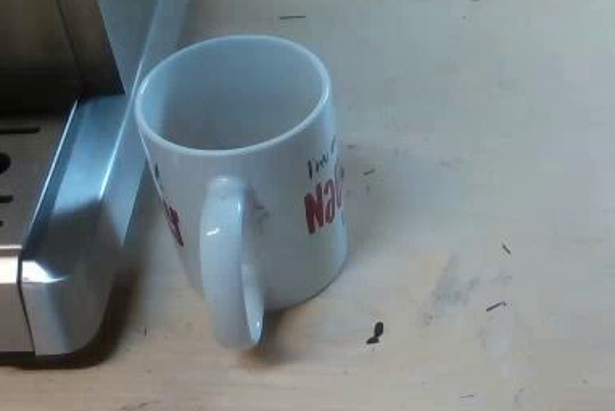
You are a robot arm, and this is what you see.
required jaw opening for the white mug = 7.7 centimetres
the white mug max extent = 12.2 centimetres
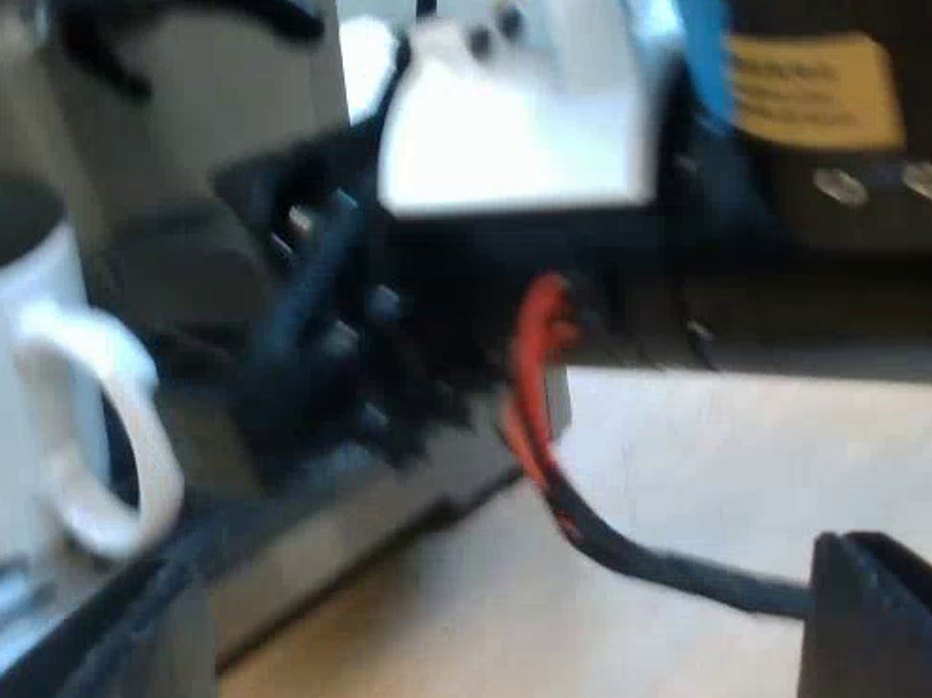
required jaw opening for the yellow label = 2.2 centimetres
